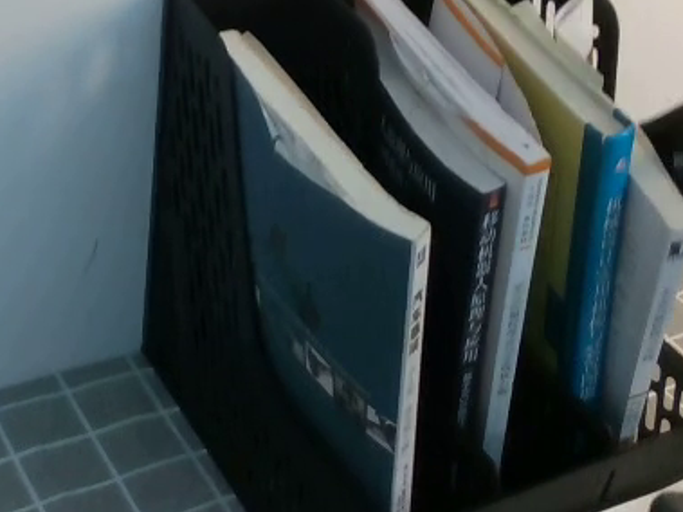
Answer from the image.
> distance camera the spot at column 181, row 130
63.3 centimetres
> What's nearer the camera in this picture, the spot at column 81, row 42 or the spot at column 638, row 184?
the spot at column 638, row 184
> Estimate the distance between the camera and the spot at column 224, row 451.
67.3 centimetres
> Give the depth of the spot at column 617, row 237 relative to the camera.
56.1 centimetres
